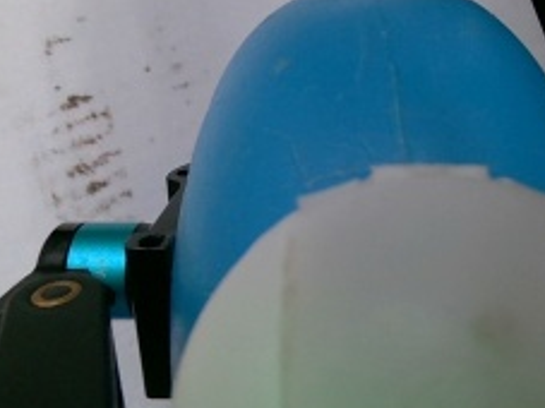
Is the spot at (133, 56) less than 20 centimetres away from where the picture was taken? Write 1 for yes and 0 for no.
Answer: 0
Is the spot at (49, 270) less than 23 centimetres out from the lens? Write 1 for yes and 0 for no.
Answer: 1
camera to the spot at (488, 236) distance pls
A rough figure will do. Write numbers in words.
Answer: Seven centimetres
